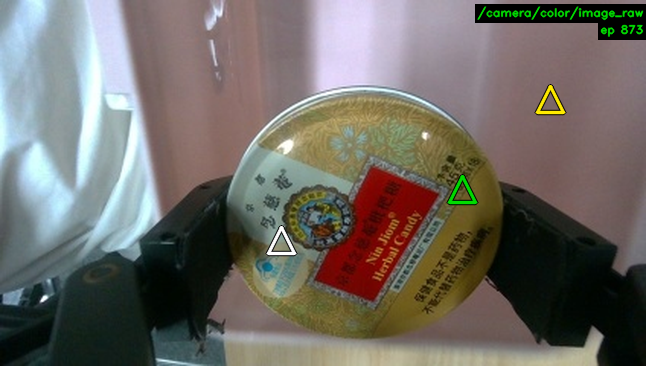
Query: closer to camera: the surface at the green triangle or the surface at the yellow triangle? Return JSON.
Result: {"result": "surface at the green triangle"}
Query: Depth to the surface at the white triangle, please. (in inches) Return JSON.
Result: {"result_in": 3}
